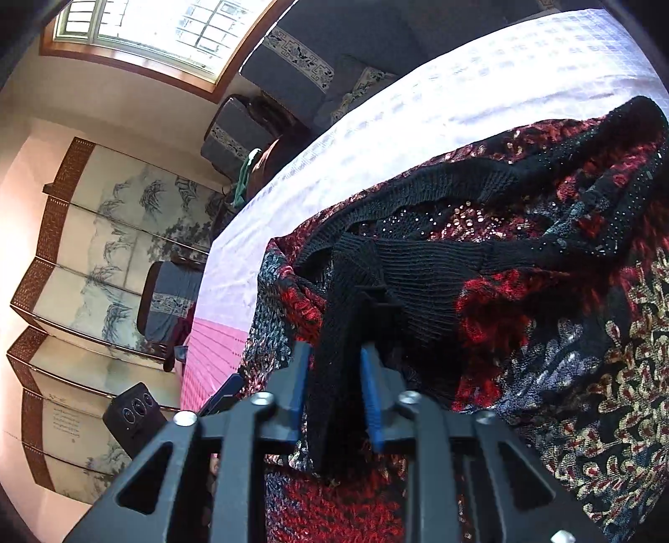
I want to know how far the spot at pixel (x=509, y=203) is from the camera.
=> 4.3 in
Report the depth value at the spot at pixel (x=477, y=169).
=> 4.9 in
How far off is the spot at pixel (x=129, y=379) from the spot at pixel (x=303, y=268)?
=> 88.6 in
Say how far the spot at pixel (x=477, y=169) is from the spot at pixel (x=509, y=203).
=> 1.2 in
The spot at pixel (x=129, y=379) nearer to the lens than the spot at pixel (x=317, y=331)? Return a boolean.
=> false
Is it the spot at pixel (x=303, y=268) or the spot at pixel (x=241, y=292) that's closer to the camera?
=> the spot at pixel (x=303, y=268)
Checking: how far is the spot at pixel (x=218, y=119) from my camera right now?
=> 44.7 in
